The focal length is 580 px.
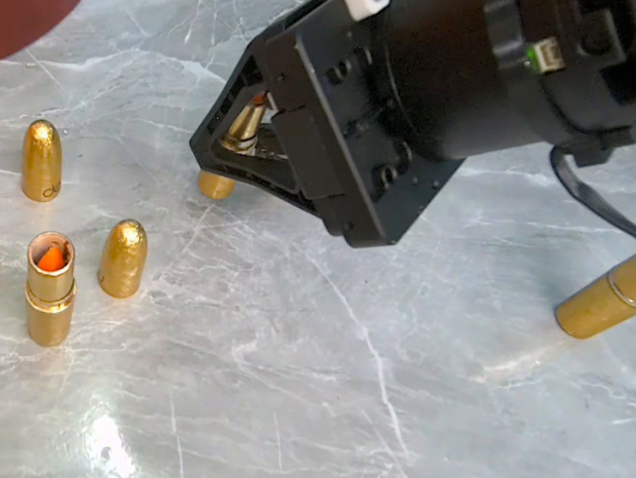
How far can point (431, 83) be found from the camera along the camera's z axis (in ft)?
0.599

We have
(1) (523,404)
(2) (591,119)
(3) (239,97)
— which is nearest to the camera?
(2) (591,119)

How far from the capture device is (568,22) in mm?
162

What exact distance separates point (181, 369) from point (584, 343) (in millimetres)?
192

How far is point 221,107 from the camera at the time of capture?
0.241 meters

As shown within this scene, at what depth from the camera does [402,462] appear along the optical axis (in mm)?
259

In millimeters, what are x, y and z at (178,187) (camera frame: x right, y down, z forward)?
(-69, -24, 285)

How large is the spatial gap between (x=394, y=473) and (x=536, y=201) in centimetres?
17.5

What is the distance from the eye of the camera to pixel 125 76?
0.308 m

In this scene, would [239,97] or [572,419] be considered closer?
[239,97]

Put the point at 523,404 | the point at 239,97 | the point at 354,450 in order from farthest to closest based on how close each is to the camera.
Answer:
the point at 523,404, the point at 354,450, the point at 239,97

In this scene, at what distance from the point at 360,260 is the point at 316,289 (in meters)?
0.030

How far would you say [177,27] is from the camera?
13.51 inches

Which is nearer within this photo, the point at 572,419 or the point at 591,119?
the point at 591,119

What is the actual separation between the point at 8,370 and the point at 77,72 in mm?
164

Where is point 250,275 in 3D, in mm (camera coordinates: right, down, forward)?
(-32, 16, 275)

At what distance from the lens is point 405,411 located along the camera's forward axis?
0.272 meters

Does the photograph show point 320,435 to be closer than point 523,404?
Yes

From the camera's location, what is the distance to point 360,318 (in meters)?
0.287

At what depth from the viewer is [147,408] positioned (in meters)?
0.225

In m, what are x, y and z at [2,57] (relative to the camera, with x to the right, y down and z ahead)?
(-0.168, -0.094, 0.280)

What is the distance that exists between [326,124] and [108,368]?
0.126 metres

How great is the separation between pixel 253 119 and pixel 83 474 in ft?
0.481
